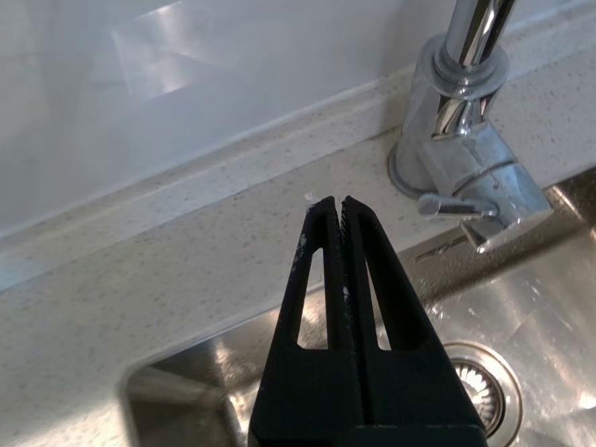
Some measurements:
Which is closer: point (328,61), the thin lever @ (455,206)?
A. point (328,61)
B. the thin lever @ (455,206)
B
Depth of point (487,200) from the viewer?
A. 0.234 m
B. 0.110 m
A
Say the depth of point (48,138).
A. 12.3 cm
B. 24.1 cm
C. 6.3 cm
B
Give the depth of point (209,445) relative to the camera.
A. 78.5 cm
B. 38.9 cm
B
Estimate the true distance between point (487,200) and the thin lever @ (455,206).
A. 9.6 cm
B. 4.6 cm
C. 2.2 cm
C
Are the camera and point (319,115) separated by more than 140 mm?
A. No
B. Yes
B
